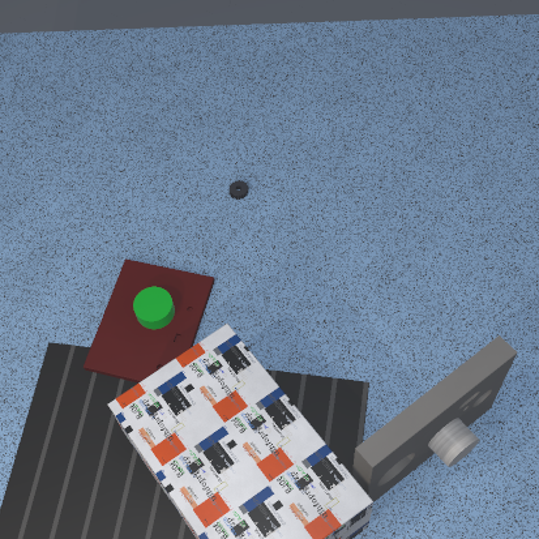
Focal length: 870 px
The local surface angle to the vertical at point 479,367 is 90 degrees.
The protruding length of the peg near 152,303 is 0.021 metres.
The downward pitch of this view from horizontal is 60 degrees.
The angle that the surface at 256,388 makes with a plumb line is 90 degrees.
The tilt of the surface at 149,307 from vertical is 90 degrees.
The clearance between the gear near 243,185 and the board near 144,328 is 0.122 metres.
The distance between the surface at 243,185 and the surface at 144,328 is 0.234 metres.
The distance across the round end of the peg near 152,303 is 0.047 metres.
